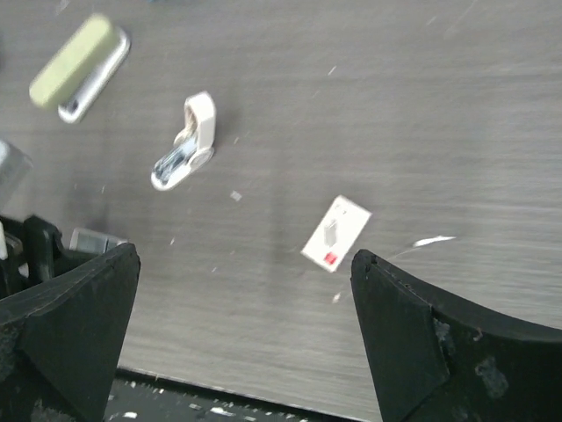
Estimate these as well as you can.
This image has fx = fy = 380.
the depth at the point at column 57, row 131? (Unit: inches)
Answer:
15.0 in, roughly.
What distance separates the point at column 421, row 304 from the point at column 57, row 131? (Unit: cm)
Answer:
They're about 41.1 cm apart.
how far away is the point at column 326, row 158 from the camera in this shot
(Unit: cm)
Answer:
Its depth is about 32.5 cm.
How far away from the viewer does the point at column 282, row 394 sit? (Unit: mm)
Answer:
I'd estimate 324 mm.
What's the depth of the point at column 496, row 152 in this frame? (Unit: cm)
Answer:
The camera is 30.0 cm from the point at column 496, row 152.
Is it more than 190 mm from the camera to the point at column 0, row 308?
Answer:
No.
